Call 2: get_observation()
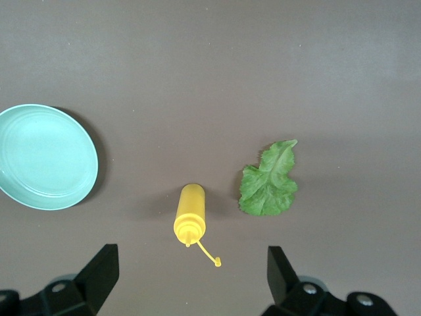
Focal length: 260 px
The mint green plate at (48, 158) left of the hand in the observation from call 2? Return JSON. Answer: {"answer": true}
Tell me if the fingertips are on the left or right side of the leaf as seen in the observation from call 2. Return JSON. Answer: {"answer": "left"}
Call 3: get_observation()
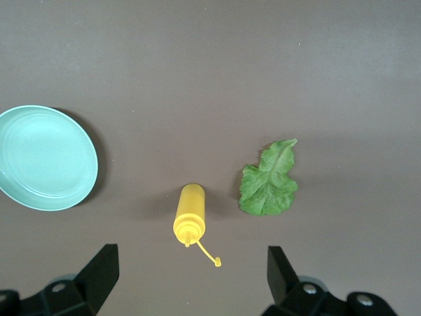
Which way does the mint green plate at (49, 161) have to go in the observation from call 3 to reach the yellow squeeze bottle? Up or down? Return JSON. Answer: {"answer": "down"}
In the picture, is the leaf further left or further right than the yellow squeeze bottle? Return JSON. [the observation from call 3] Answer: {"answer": "right"}
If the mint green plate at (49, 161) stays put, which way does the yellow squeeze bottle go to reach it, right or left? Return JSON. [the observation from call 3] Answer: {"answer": "left"}
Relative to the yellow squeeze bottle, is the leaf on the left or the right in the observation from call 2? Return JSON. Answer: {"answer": "right"}
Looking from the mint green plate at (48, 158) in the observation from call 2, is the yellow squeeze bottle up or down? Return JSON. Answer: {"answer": "down"}
